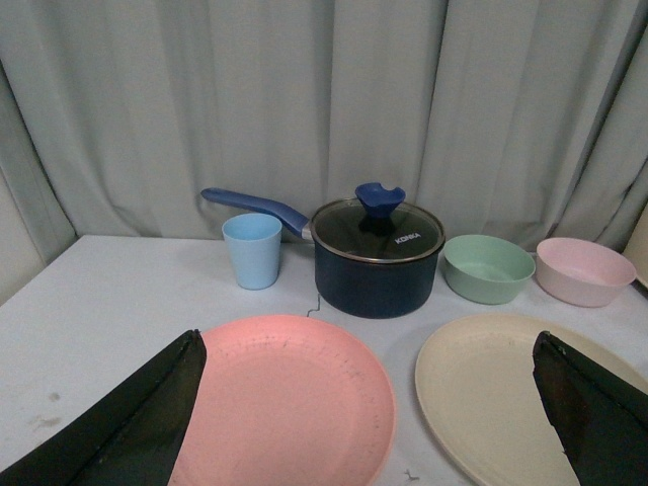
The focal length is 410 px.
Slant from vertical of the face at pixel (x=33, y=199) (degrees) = 2
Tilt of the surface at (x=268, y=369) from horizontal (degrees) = 0
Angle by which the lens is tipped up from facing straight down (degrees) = 60
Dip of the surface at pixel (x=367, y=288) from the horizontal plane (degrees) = 84
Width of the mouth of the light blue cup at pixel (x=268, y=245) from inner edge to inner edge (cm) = 7.1
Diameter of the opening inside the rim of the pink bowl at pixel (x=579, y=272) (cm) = 11.5
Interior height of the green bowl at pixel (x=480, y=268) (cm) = 4.2
